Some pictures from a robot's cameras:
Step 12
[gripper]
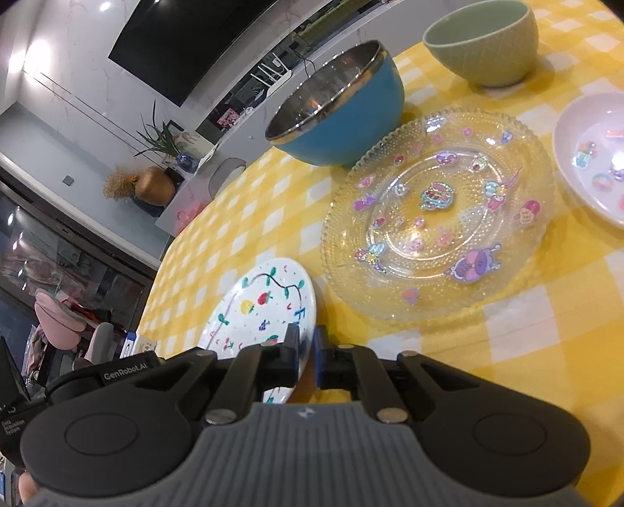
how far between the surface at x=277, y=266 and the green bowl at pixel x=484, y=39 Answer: 0.219m
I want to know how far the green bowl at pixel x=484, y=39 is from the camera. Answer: 0.114m
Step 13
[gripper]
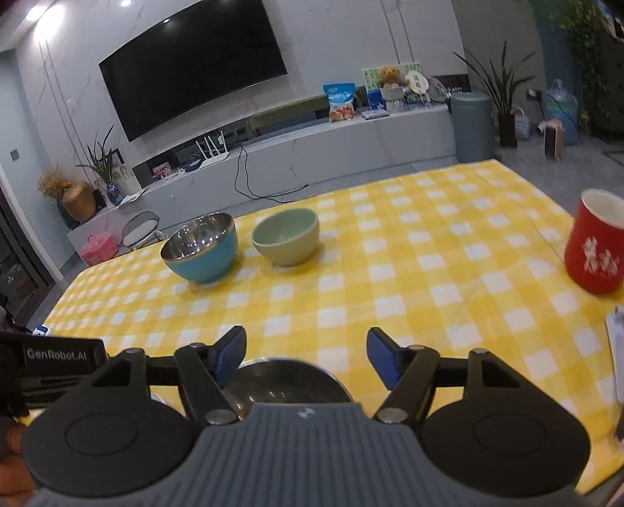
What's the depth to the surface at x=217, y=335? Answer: 0.333m
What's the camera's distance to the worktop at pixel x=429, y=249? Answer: 0.343m
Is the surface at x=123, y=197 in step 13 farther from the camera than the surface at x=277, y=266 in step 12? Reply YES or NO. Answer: YES
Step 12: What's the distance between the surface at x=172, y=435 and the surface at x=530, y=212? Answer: 0.159m
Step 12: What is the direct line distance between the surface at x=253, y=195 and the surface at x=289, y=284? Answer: 0.225m
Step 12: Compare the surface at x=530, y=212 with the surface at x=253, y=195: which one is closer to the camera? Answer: the surface at x=530, y=212
